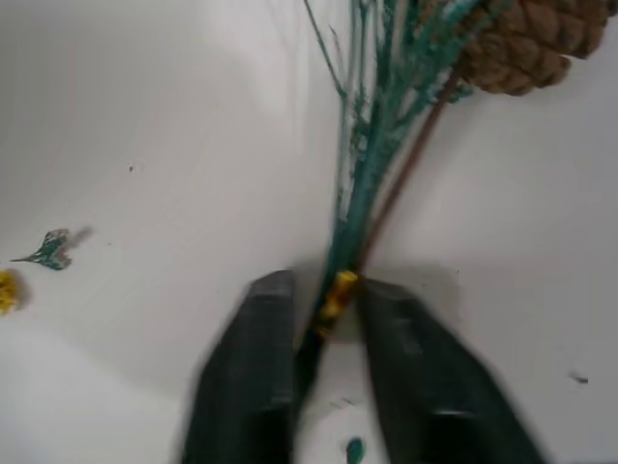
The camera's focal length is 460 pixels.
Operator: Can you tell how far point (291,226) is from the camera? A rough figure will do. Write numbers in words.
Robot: Eleven centimetres.
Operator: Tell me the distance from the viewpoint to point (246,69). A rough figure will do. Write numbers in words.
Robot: Eleven centimetres.
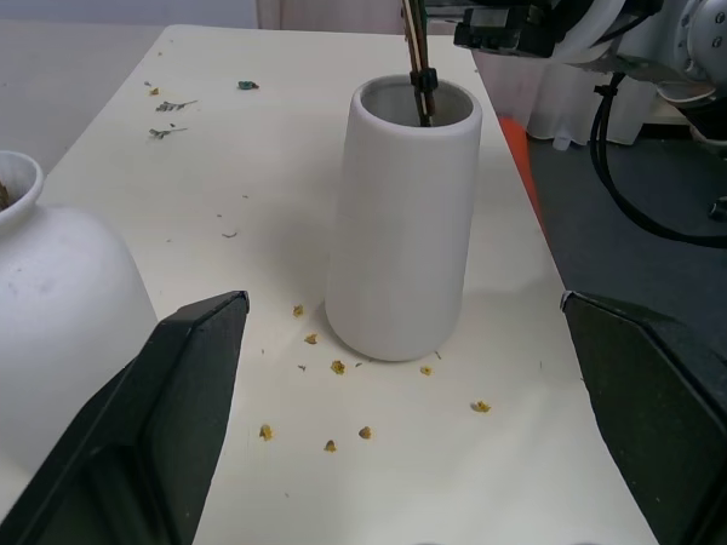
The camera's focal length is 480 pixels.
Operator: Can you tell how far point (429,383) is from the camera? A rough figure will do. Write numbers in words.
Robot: Twenty-six centimetres.
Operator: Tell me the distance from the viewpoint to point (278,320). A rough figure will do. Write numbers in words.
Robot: Twenty-nine centimetres.
